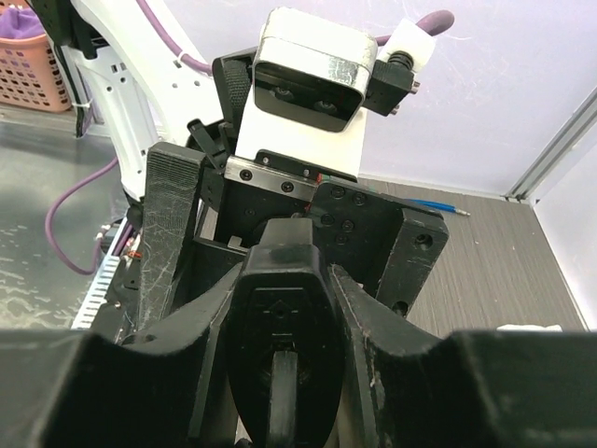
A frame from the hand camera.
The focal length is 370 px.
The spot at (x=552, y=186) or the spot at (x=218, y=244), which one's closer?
The spot at (x=218, y=244)

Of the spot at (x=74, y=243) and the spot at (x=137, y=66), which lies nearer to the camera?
The spot at (x=137, y=66)

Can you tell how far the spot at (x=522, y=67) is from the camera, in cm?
66.1 centimeters

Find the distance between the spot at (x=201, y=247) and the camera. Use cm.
17.1 centimeters

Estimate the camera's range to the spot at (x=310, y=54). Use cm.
12.1 centimeters

